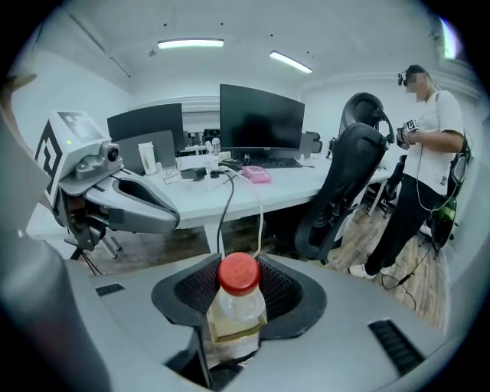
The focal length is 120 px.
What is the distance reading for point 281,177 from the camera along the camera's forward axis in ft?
1.754

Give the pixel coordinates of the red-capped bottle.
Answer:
(236, 309)

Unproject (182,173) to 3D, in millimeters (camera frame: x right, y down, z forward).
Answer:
(-229, -77, 401)

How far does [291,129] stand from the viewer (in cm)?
72.9

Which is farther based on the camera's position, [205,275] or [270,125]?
[270,125]

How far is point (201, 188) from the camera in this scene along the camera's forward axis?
405 millimetres

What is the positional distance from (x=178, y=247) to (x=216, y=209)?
101.4cm

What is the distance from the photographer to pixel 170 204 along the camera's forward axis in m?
0.143

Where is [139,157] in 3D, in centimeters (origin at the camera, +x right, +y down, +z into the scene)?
(-69.4, -25.2, 60.5)

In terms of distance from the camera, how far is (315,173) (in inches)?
23.95

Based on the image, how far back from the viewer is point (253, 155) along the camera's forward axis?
83.2cm

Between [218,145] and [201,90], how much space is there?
2495 mm

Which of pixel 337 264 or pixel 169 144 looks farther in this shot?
pixel 337 264

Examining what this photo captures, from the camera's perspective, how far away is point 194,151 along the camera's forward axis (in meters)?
2.965

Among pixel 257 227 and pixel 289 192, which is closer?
pixel 289 192

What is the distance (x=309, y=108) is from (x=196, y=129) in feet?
11.264

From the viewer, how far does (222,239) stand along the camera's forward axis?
115.3cm

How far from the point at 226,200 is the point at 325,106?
3.902 metres
